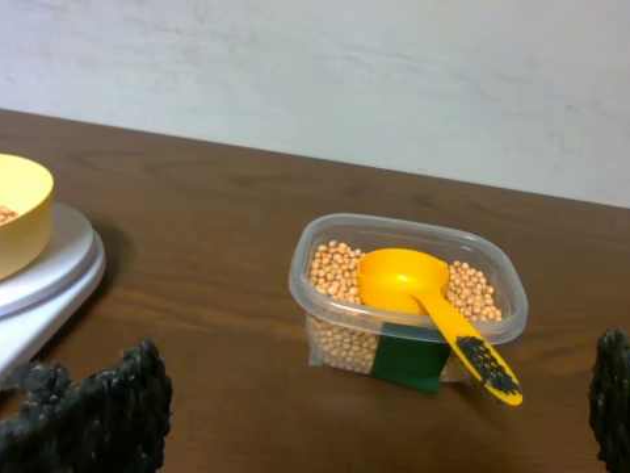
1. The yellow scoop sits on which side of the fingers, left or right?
right
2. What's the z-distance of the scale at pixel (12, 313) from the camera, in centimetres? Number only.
26.9
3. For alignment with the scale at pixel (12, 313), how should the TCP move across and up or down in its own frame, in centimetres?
left by 23.0, then down by 8.7
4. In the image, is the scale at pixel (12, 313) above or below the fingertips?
above
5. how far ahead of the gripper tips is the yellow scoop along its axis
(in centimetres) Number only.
19.4
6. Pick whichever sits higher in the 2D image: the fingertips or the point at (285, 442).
the fingertips
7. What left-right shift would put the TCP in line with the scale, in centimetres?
left by 23.0
